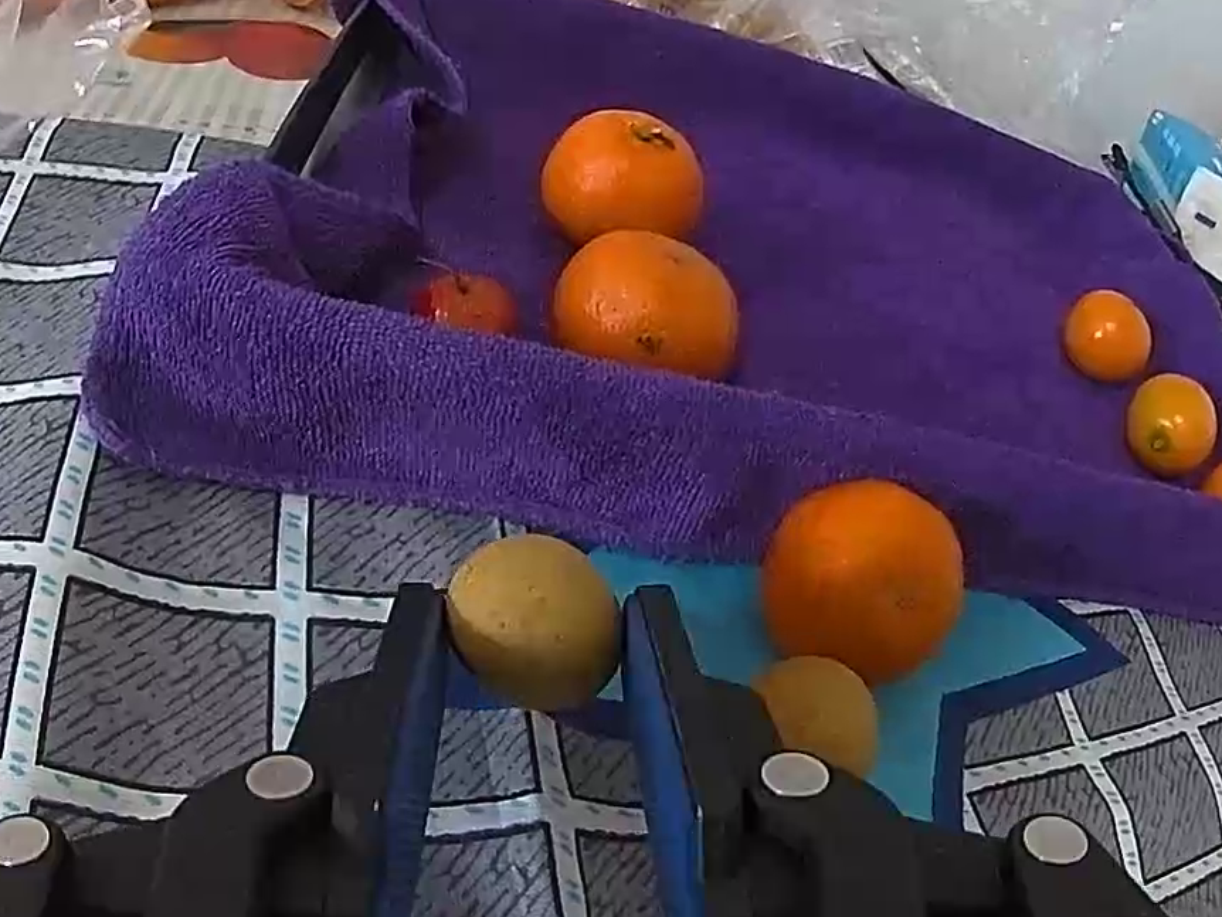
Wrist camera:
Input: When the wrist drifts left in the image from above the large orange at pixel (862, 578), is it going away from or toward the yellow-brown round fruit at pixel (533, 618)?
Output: toward
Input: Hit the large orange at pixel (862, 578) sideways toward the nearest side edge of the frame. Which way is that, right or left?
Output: right
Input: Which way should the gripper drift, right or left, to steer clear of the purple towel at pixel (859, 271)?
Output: left
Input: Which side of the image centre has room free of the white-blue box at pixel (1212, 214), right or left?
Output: left
